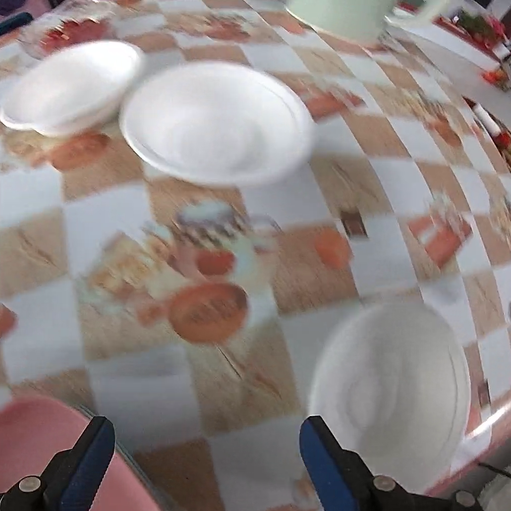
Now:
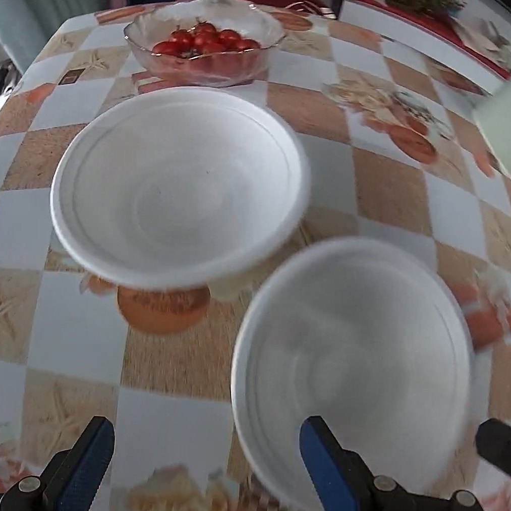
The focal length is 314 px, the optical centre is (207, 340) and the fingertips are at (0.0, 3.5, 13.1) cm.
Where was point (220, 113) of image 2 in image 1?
[89, 54]
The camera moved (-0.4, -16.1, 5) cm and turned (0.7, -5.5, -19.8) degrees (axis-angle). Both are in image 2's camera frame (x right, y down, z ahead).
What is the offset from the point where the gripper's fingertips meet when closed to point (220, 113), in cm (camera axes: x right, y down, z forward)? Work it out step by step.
Same point in image 1: (89, 54)
Lens distortion: too large to triangulate
Estimated depth ≈ 15.0 cm
Right of the camera ≈ 0.8 cm
Down from the camera ≈ -13.4 cm
Offset = (right, down, depth) - fingertips = (0.8, -13.4, 15.0) - (0.0, 3.5, 13.1) = (0.8, -16.9, 1.9) cm
If I closed now, would that point be between the fingertips? no
